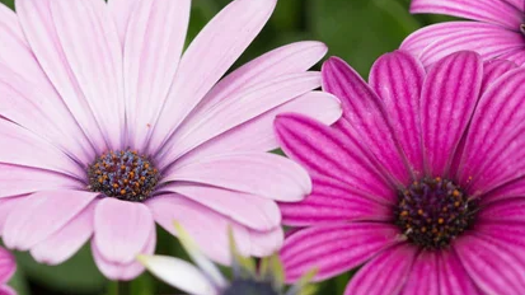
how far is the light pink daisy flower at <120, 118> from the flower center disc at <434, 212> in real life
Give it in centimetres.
5.7
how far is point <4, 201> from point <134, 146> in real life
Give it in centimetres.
3.6
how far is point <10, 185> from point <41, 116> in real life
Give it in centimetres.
2.3
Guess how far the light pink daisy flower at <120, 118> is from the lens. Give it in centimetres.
27.3
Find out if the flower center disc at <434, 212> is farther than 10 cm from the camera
Yes
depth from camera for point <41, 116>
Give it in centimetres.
26.3
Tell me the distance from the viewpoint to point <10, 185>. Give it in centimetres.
24.3
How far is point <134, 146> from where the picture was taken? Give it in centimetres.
27.1
